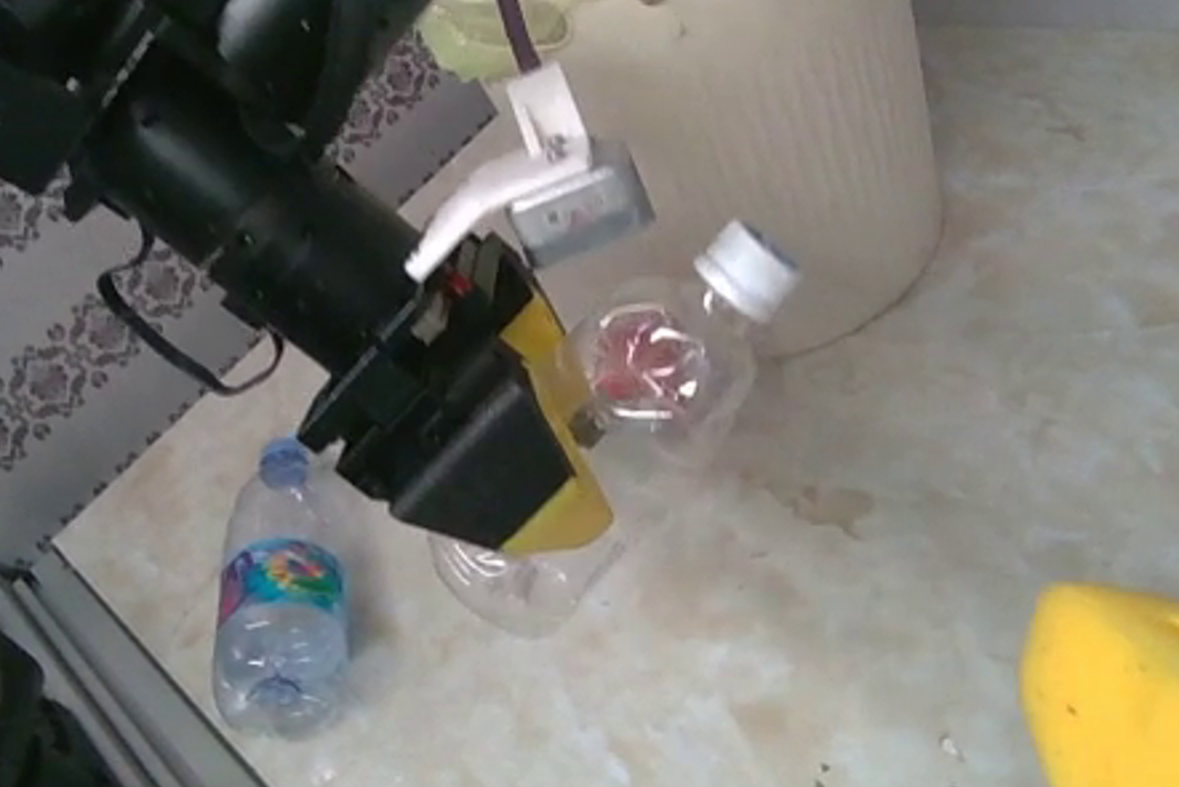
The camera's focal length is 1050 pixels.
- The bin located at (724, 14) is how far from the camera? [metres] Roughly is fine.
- 0.48 m
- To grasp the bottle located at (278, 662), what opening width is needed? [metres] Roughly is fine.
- 0.07 m
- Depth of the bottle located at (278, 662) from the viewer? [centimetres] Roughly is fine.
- 54 cm
